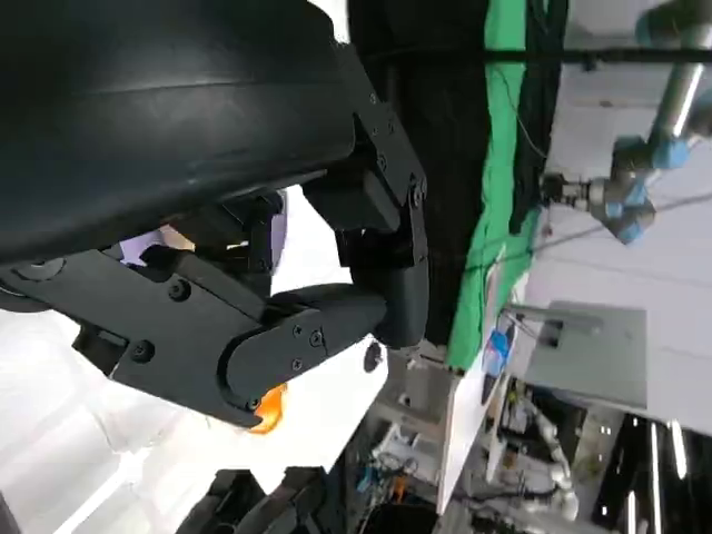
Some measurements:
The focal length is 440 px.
I'd like to know the distance between the spot at pixel <468, 401> and the spot at pixel <625, 102>. (in m) Digits only.
1.29

Compute the norm of the vector from the spot at pixel <463, 283> to the spot at pixel <621, 447>. (in m) Digits only.
4.63

How far does the camera sit from the spot at pixel <468, 401> (m)? Digits only.
1.37

Which is more close to camera, the spot at pixel <625, 102> or the spot at pixel <621, 447>?
spot at pixel <625, 102>

how far apart the spot at pixel <43, 471> and the spot at pixel <621, 505>
(in m) Digits only.
5.23

I want to know how far the spot at pixel <43, 471> is from the camera. (in m) Digits only.
0.31

How far away from the viewer does the spot at pixel <661, 81> sit (m)? Digits only.
1.59

Range to the spot at pixel <463, 283> (m)? Digits only.
1.02

